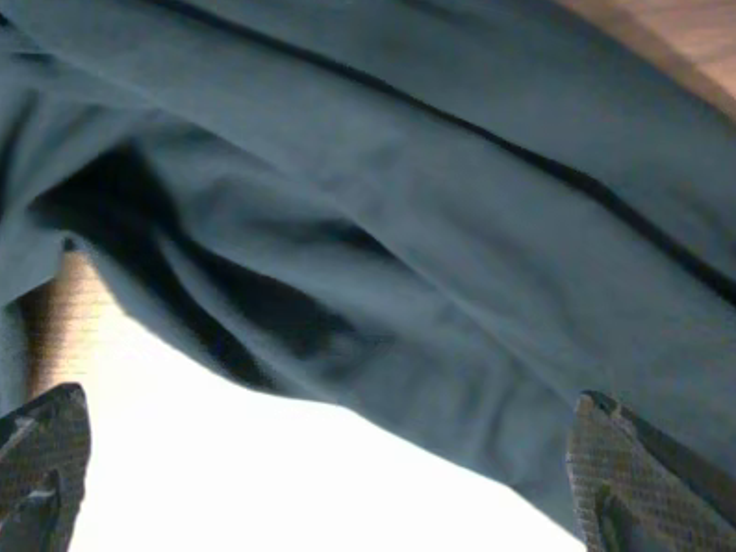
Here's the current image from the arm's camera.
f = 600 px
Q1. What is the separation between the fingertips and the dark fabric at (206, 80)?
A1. 6.0in

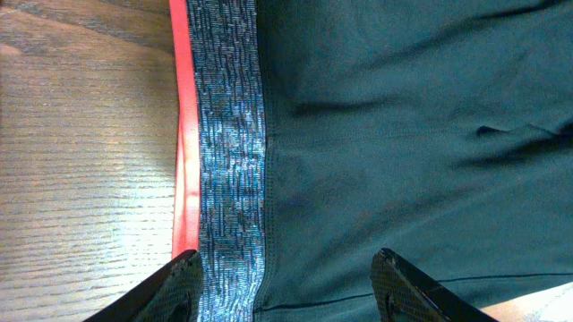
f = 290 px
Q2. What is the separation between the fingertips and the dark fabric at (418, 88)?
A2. 6.5in

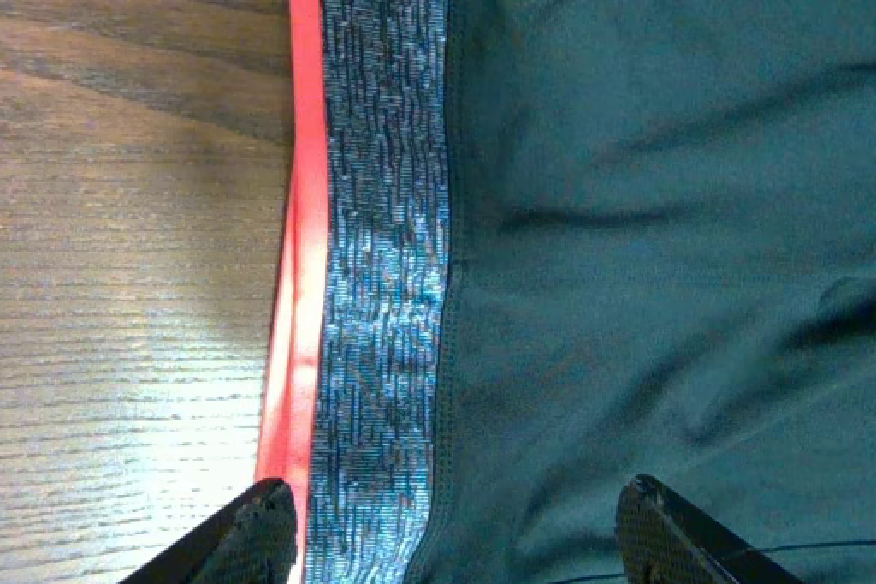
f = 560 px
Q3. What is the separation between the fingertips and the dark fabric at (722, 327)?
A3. 6.4in

